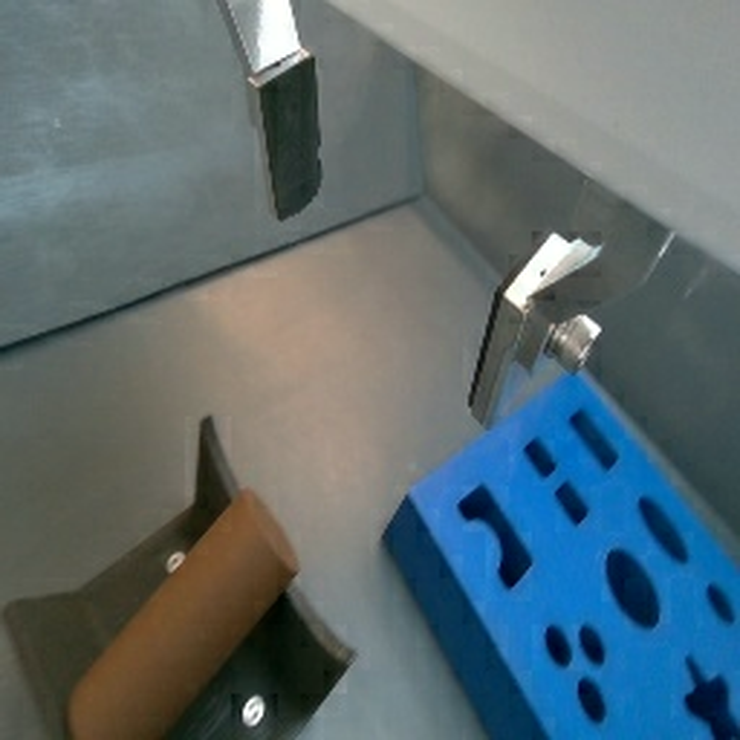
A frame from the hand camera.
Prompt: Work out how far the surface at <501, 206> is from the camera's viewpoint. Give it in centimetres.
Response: That's 54.3 centimetres.

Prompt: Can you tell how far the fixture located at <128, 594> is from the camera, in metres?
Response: Depth: 0.249 metres.

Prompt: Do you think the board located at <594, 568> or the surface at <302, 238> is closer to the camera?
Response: The board located at <594, 568> is closer.

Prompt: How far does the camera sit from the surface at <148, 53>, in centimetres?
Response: Estimated at 35.8 centimetres.

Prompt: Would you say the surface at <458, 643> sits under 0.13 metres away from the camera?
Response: no

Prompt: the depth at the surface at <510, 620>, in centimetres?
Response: The surface at <510, 620> sits about 26.8 centimetres away.

